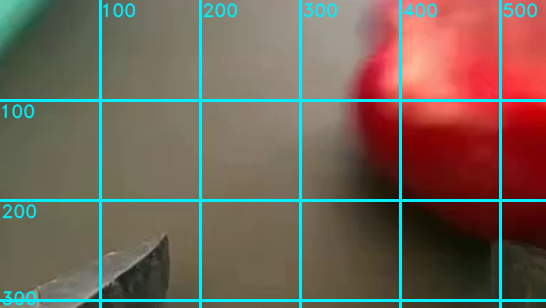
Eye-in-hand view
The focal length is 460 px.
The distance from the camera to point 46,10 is 15.9 cm.
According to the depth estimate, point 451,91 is 9.3 cm from the camera.
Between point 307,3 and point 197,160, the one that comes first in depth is point 197,160.
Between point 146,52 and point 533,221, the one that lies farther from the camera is point 146,52.
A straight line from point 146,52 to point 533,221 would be 12.2 cm long.
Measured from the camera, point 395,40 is 10.1 cm away.
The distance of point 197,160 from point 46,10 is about 7.6 cm.
